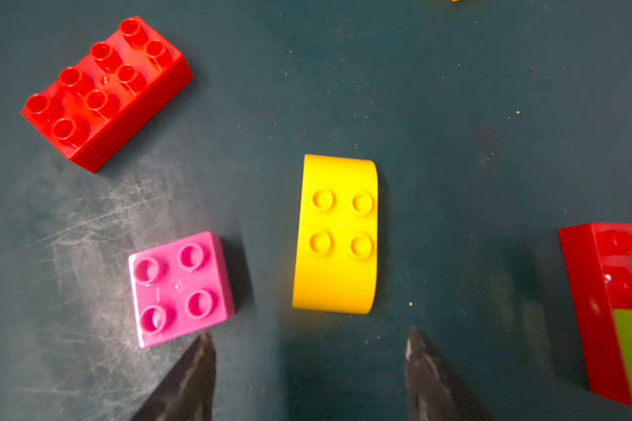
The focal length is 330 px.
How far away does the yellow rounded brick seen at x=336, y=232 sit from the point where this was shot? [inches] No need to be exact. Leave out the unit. 5
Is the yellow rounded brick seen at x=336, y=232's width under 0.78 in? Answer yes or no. no
